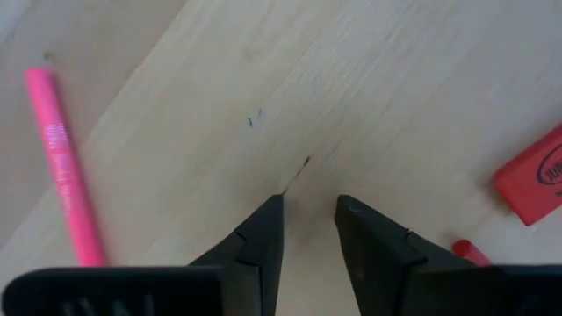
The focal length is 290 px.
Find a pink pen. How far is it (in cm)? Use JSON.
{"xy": [65, 167], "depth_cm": 9.4}
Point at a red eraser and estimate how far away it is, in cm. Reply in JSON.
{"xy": [531, 178], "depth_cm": 8.8}
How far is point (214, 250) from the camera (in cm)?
6.5
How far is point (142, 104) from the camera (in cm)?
9.1
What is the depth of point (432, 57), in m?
0.088
